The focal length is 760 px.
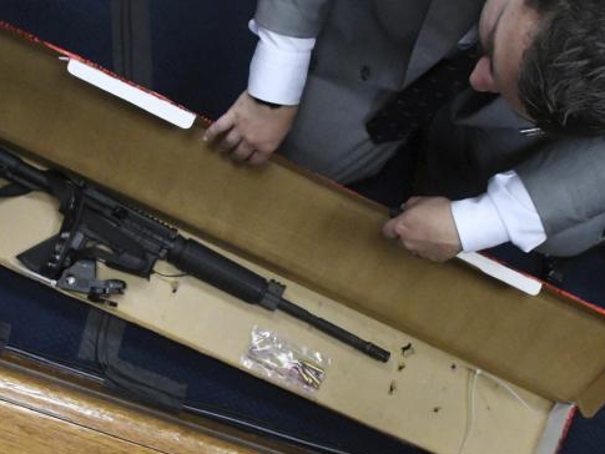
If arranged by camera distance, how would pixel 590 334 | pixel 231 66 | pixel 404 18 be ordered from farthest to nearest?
pixel 231 66 → pixel 590 334 → pixel 404 18

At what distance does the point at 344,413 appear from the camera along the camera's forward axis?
1.25 meters

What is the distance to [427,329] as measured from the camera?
1.28m

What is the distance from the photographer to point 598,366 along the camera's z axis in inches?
47.4

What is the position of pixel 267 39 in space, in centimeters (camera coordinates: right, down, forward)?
(-5, -25, 103)

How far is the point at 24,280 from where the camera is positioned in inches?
52.7

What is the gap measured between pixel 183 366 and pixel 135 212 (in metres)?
0.33

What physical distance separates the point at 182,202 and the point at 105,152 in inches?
5.7

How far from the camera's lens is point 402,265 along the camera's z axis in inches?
47.7

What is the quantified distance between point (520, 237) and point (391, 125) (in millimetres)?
255

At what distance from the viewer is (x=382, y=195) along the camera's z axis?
1.53 metres

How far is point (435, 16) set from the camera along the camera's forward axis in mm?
877

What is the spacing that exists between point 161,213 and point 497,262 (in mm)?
543

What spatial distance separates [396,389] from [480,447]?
0.58 ft

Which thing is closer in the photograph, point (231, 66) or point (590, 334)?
point (590, 334)

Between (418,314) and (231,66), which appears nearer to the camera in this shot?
(418,314)

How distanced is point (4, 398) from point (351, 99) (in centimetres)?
79

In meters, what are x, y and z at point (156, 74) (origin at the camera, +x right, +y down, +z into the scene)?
(-0.28, -0.29, 1.48)

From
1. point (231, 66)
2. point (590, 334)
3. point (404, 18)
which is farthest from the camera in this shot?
point (231, 66)

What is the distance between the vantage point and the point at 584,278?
158 centimetres

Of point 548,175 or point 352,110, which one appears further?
point 352,110

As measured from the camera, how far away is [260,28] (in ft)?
3.39

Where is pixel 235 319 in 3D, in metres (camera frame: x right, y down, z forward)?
(-0.11, 0.16, 1.25)
